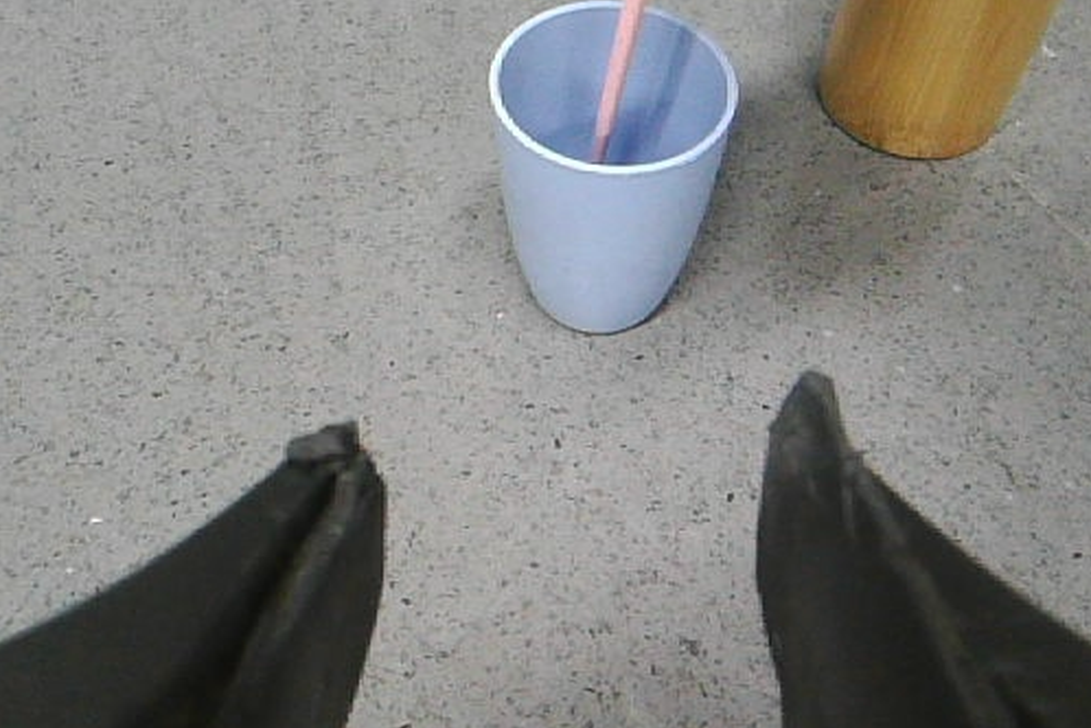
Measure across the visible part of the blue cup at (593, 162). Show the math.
Physical span: about 6.9 cm
Edges: (497, 135), (708, 195)
Span in the image = sqrt((708 - 497)^2 + (195 - 135)^2) = 219 px
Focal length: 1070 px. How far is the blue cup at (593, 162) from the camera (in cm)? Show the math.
Distance from the camera = focal length * physical span / span in the image = 1070 * 6.9 / 219 = 33.7 cm
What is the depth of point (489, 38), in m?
0.509
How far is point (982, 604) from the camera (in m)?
0.083
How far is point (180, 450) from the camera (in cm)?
36.9
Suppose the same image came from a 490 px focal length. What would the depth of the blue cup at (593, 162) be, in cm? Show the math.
Distance from the camera = focal length * physical span / span in the image = 490 * 6.9 / 219 = 15.4 cm
